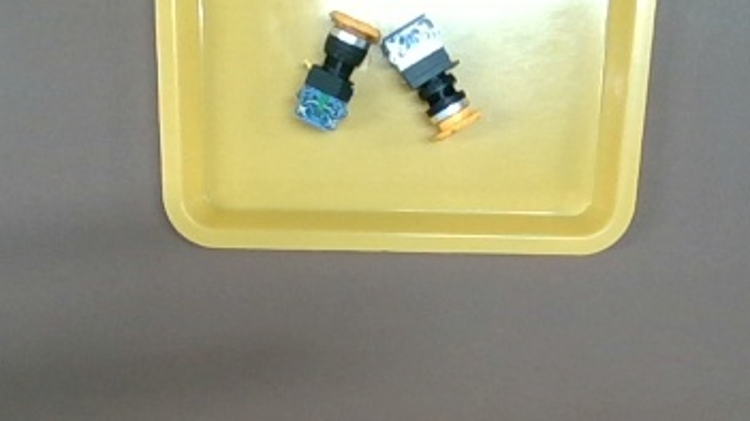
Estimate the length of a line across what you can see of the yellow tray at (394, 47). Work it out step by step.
Physical size ≈ 33.1 cm
Edges: (158, 43), (647, 52)
Size in the image = √((647 − 158)² + (52 − 43)²) = 489 px
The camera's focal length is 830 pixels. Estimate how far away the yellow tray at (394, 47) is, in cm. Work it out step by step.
Distance from the camera = focal length × physical size / size in the image = 830 × 33.1 / 489 = 56.2 cm
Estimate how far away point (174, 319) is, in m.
0.635
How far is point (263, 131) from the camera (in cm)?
59.8
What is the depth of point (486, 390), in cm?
64.6
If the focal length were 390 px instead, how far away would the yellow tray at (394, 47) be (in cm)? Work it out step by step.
Distance from the camera = focal length × physical size / size in the image = 390 × 33.1 / 489 = 26.4 cm
